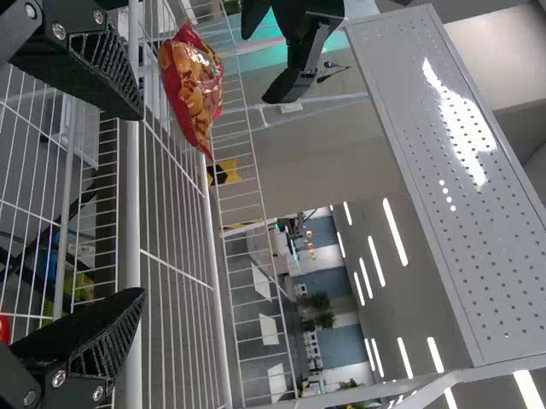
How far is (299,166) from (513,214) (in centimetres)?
137.6

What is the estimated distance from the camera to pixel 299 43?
1.199 ft

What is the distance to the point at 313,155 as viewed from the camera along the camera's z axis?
1786 millimetres

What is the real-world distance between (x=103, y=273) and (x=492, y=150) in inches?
28.13

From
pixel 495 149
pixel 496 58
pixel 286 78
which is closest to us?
pixel 286 78

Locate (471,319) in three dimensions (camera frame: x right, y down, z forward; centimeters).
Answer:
(27.7, 16.8, 47.4)

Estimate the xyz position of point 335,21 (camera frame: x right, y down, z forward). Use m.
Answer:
(0.062, -0.192, 0.353)

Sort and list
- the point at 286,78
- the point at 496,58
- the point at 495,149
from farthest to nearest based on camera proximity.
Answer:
1. the point at 496,58
2. the point at 495,149
3. the point at 286,78

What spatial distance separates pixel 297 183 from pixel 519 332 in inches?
64.30

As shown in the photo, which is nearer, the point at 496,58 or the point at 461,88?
the point at 461,88

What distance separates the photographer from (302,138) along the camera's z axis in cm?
182.4

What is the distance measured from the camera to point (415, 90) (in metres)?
0.637

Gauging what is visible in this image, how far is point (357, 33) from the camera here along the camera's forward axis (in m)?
0.711

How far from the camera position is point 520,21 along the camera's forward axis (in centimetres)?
189.7

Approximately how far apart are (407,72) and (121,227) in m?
0.623

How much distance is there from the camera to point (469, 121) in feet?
1.968

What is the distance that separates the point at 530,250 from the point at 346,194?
1.846 meters

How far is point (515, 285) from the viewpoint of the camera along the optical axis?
48.6 centimetres

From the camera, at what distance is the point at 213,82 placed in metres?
0.510

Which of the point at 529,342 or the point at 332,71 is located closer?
the point at 529,342

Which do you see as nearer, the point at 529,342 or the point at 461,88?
the point at 529,342

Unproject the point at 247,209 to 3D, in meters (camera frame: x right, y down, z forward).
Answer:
(-0.193, 0.045, 2.244)

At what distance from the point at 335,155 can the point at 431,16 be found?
113.0cm
